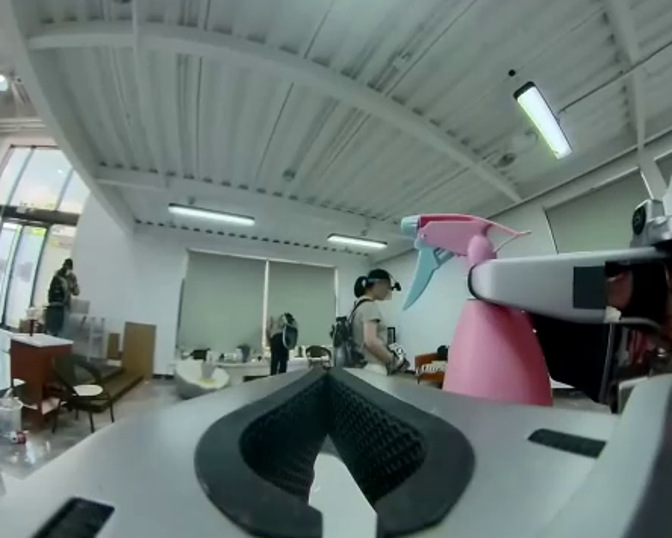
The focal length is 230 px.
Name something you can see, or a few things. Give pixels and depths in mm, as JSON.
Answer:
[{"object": "ribbed metal ceiling", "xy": [283, 125], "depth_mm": 1880}]

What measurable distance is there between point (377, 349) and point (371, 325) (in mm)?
177

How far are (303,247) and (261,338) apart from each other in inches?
90.55

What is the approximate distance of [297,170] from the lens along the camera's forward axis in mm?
2572

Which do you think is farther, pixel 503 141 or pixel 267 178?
pixel 267 178

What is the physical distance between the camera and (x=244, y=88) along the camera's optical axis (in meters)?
1.441

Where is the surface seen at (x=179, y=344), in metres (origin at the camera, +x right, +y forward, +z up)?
(-3.014, 3.803, -1.516)

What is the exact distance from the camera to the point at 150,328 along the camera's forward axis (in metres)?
3.431

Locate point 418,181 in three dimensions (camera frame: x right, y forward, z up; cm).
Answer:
(109.5, 278.5, 114.6)

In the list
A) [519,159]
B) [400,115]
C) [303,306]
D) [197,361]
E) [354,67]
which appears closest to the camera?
[354,67]

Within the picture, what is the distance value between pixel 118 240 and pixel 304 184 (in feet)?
12.534

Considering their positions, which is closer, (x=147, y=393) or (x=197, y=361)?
(x=147, y=393)

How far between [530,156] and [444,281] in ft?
8.624

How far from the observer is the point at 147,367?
10.687 ft

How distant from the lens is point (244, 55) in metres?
1.021

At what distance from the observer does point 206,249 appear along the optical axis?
4251 millimetres

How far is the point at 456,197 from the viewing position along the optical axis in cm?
315.7

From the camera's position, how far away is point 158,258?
3.725 metres
